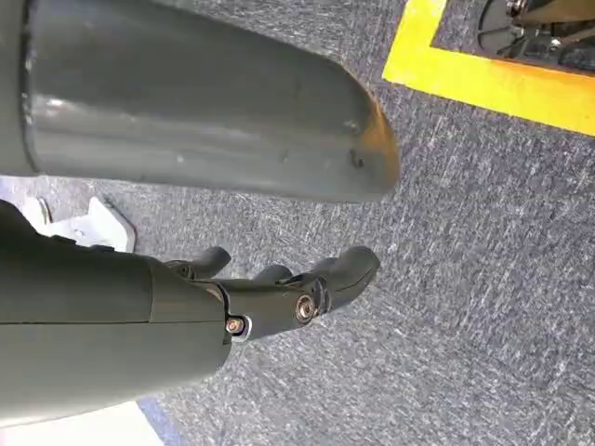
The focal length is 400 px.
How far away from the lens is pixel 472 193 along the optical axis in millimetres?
515

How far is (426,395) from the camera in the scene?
0.57m

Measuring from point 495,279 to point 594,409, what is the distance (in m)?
0.16

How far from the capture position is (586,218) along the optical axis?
0.45m

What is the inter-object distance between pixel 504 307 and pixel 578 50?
286 mm

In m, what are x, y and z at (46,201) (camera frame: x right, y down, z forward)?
(-0.890, -0.078, 1.359)

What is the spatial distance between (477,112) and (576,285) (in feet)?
0.74

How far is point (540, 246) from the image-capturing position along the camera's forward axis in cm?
47.3

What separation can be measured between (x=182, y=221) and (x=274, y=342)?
34.4 cm

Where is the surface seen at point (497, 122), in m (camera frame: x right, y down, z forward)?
(0.235, -0.119, 0.492)

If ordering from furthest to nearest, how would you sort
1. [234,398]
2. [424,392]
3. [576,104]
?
[234,398]
[424,392]
[576,104]

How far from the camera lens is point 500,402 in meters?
0.51

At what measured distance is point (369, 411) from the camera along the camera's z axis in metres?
0.62

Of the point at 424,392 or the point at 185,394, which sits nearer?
the point at 424,392

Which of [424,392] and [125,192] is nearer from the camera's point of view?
[424,392]

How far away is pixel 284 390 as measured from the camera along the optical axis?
72.8cm

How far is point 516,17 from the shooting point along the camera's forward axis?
1.333 feet

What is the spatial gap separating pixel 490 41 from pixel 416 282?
1.015ft

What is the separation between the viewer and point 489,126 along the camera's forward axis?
49.8cm

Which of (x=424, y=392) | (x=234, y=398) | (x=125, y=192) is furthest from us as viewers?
(x=125, y=192)

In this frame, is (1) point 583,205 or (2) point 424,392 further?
(2) point 424,392

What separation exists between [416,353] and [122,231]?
0.75 m

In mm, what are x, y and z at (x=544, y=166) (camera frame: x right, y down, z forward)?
(273, -63, 466)
